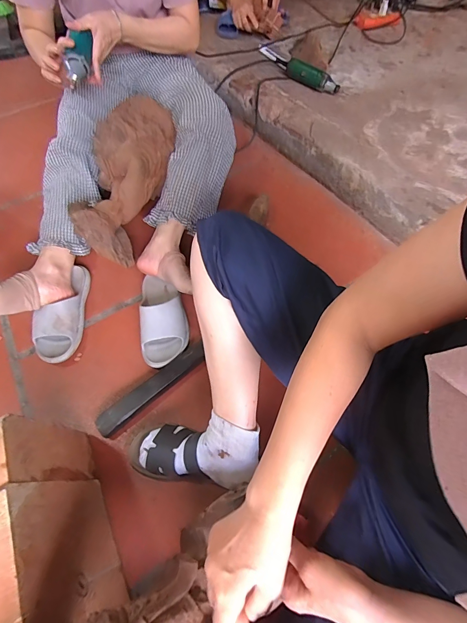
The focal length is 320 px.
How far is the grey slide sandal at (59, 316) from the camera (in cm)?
73.3
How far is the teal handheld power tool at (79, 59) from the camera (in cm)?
70.0
